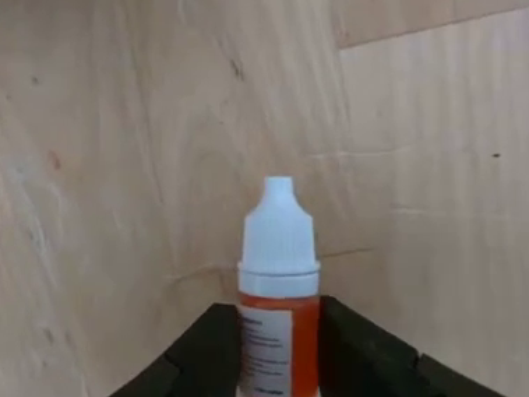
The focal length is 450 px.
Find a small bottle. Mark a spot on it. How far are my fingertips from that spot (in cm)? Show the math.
Where the fingertips would meet: pixel (275, 313), depth ≈ 10.9 cm
Small bottle: pixel (279, 264), depth ≈ 9.0 cm
Ahead = object depth - fingertip depth = 9.0 - 10.9 = -1.9 cm
Right of the fingertips ≈ -0.1 cm
Down from the fingertips ≈ -1.3 cm
Total distance = √(ahead² + right² + down²) = √((-1.9)² + (-0.1)² + (-1.3)²) = 2.3 cm
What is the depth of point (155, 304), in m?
0.100
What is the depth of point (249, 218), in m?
0.093
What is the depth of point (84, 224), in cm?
10.0
